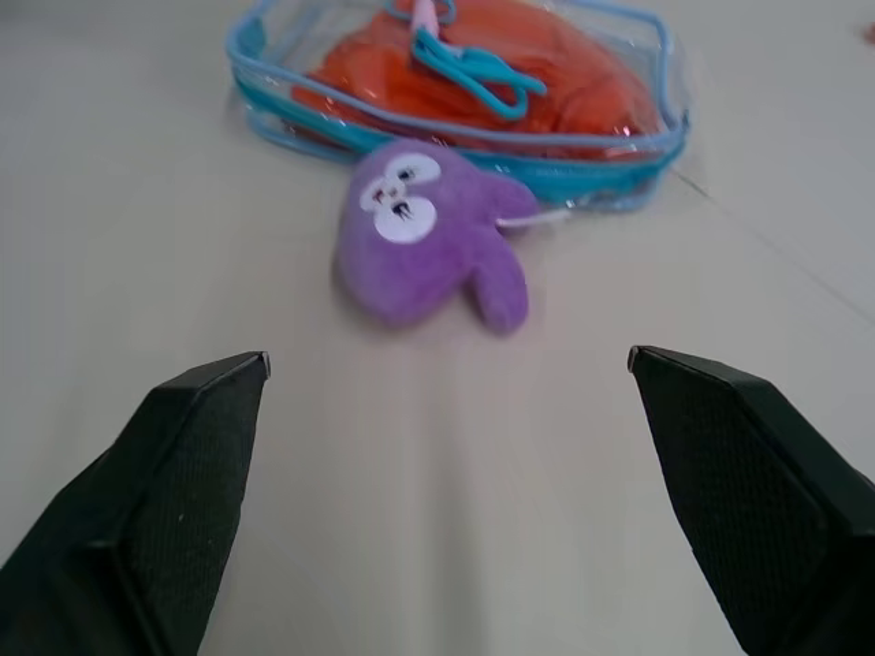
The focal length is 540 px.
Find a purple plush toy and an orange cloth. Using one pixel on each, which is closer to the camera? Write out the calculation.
Purple plush toy: pixel (420, 238), depth ≈ 21.0 cm
Orange cloth: pixel (596, 96), depth ≈ 29.6 cm
Compare the depths: 21.0 < 29.6
Closer to the camera: purple plush toy
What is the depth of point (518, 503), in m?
0.20
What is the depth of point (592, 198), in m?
0.28
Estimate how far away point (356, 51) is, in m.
0.30
